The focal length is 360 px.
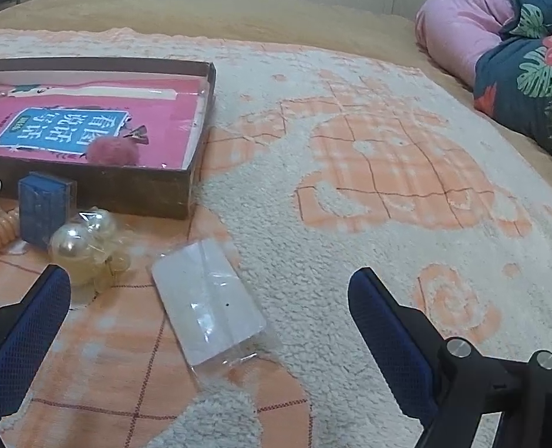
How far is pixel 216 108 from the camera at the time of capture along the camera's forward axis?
1.186ft

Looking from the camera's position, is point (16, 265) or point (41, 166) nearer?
point (16, 265)

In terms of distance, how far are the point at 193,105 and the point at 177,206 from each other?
18.3cm

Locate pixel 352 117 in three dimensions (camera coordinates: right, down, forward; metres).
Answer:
(0.091, -0.118, 0.396)

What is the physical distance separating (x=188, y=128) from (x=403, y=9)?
279.0 cm

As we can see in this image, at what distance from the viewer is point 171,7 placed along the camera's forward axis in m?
0.893

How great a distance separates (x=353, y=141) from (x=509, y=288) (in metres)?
0.208

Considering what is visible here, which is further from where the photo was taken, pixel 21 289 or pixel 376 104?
pixel 376 104

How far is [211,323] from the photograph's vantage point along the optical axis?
163 millimetres

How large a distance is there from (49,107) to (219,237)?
26.5 cm

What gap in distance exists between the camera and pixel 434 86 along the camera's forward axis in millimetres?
577

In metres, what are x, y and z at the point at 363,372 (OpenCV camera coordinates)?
(0.045, 0.073, 0.163)

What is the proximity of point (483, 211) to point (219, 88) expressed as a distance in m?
0.319

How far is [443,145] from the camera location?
0.381 meters

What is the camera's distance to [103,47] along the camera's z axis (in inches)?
19.19

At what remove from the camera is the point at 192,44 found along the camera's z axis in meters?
0.531

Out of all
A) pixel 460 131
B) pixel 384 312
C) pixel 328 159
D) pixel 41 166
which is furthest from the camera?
pixel 460 131

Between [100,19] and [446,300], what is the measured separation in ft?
2.982

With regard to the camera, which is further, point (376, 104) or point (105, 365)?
point (376, 104)

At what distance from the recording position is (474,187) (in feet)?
1.053

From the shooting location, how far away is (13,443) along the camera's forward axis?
0.327 feet

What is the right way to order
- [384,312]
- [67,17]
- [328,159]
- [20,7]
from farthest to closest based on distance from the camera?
[20,7], [67,17], [328,159], [384,312]

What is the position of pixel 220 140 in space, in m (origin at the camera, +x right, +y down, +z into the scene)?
(-0.049, -0.075, 0.316)
